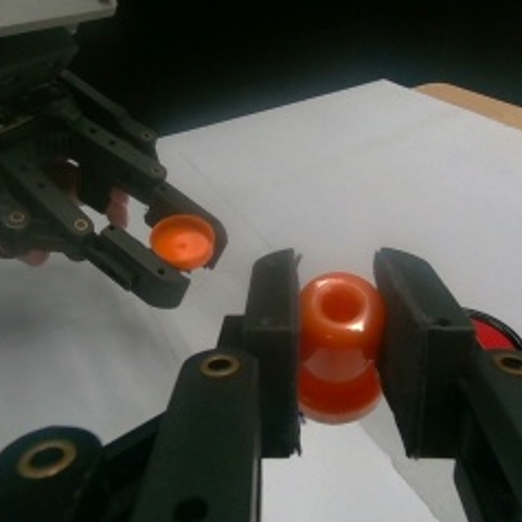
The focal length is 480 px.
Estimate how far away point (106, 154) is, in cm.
21.4
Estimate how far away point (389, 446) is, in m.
0.211
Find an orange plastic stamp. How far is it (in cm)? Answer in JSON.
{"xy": [180, 233], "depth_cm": 20.4}
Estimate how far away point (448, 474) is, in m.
0.199
